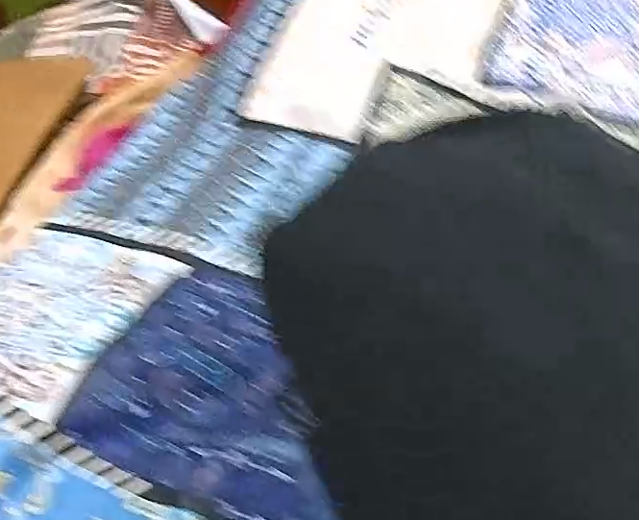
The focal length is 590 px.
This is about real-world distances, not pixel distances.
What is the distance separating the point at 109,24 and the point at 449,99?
0.630 metres

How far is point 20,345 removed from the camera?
28.1cm

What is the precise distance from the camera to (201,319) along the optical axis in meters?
0.313

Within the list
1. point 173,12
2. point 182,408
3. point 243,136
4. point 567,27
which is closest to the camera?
point 182,408

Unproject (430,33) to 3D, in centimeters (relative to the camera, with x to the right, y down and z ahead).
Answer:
(8.5, -20.0, 48.6)

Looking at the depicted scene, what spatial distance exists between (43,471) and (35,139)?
0.450 meters

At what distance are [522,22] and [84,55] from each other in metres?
0.631

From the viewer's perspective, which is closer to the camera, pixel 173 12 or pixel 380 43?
pixel 380 43

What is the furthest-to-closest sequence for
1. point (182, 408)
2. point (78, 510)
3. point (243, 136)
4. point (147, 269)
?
point (243, 136), point (147, 269), point (182, 408), point (78, 510)

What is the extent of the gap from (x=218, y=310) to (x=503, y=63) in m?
0.344

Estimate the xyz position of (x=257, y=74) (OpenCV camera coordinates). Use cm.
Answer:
(-5.5, -14.5, 45.1)

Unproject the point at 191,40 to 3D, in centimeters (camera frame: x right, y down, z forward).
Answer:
(-20.7, -32.5, 83.2)

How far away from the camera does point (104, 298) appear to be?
12.66 inches

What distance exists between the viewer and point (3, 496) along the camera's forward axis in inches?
8.57

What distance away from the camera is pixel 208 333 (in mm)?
305

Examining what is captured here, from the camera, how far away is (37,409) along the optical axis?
0.247m

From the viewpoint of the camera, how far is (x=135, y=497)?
0.767 feet

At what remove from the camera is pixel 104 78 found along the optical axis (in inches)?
31.29

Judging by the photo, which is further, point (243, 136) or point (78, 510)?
point (243, 136)

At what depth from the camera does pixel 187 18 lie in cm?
82.2

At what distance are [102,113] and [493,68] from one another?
0.361m

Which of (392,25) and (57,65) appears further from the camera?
(57,65)

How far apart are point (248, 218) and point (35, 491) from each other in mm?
216
